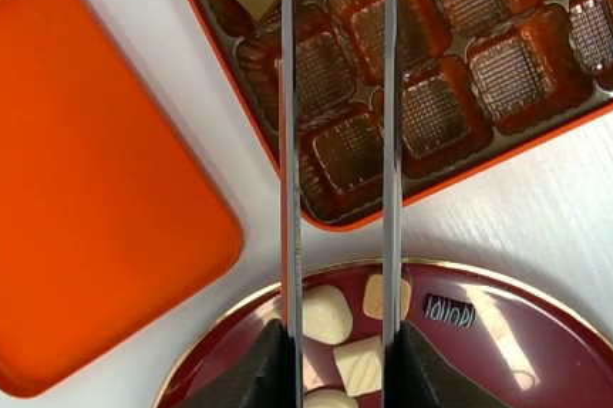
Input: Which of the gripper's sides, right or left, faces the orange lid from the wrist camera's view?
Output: Left.
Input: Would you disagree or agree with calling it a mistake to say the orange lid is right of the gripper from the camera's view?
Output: Agree.
